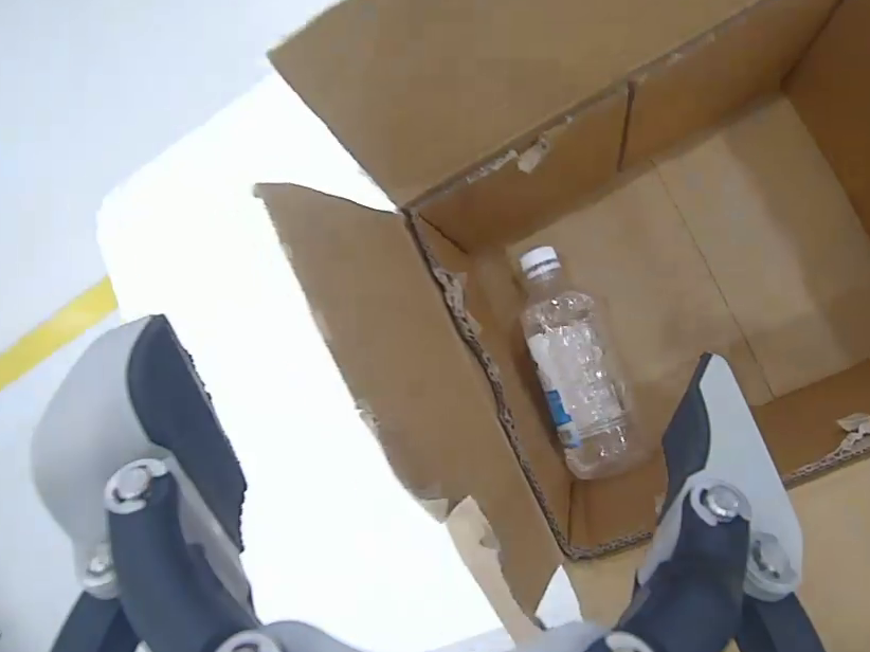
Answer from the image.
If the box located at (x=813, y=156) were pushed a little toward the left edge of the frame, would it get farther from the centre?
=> no
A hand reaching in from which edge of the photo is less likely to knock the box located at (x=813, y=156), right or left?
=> left
